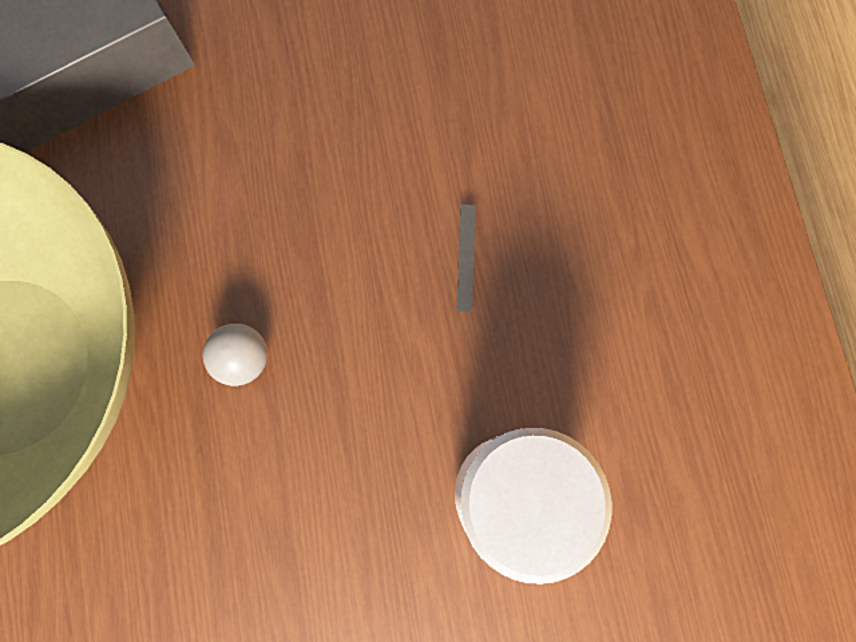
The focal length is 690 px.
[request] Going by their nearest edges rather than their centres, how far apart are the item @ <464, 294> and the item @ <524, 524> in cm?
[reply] Roughly 8.5 centimeters
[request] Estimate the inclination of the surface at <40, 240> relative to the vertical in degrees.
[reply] Roughly 46 deg
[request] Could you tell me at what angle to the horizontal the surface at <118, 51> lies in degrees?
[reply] Roughly 90 deg
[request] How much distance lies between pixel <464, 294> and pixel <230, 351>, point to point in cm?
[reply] Roughly 15.4 centimeters
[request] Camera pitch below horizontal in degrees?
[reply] Roughly 79 deg
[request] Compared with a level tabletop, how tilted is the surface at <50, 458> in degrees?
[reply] Roughly 42 deg
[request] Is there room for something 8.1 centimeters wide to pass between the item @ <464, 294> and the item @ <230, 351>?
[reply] Yes
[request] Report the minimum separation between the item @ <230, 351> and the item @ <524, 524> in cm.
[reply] Roughly 14.1 centimeters
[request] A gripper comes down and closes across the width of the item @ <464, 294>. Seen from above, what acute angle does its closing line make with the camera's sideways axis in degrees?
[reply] Roughly 5 deg
